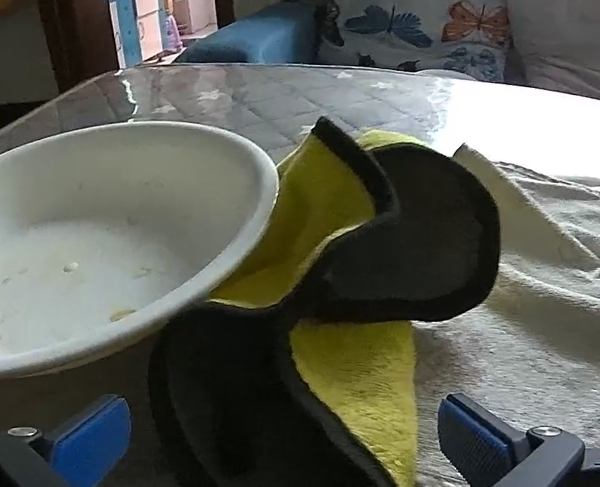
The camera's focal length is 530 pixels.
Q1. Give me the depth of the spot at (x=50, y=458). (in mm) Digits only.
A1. 84

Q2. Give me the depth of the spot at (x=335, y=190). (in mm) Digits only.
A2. 209

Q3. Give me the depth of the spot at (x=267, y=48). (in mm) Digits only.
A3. 1252

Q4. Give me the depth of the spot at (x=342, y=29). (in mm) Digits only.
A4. 1557

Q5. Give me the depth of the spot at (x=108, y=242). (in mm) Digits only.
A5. 281

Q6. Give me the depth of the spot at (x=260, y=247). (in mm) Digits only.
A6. 211

